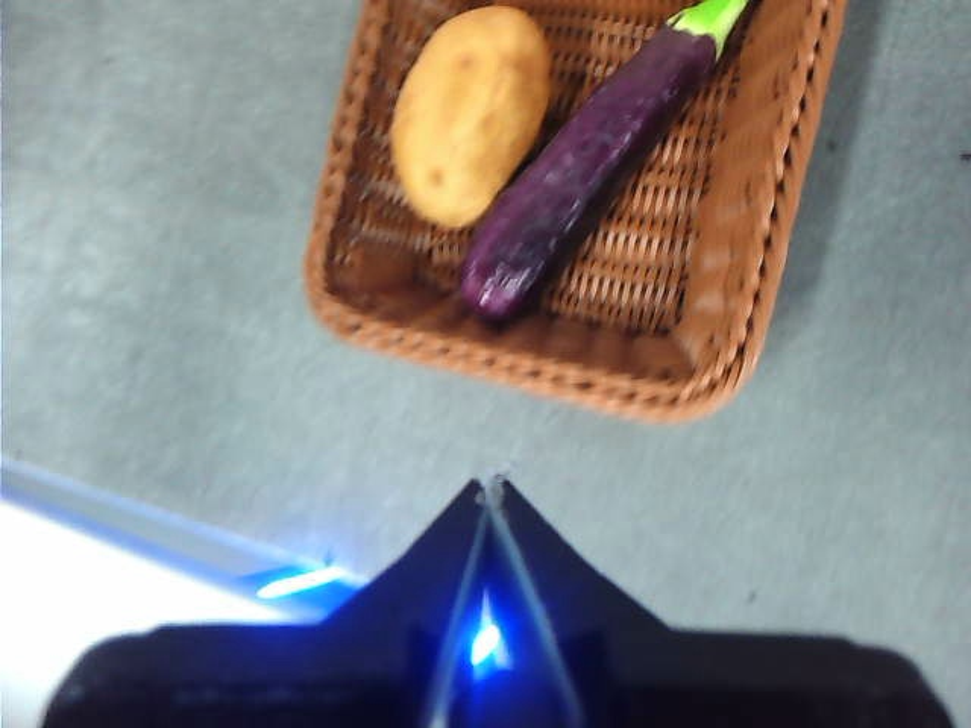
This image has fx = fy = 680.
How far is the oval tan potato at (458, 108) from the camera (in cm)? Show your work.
Actual size ~ 6.0 cm
Edge pixels: (404, 81), (533, 145)
Apparent size = sqrt((533 - 404)**2 + (145 - 81)**2) = 144 px
Distance from the camera = focal length * actual size / apparent size = 680 * 6.0 / 144 = 28.3 cm
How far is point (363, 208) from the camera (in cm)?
31.3
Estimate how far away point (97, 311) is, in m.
0.41
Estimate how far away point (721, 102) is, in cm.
30.7
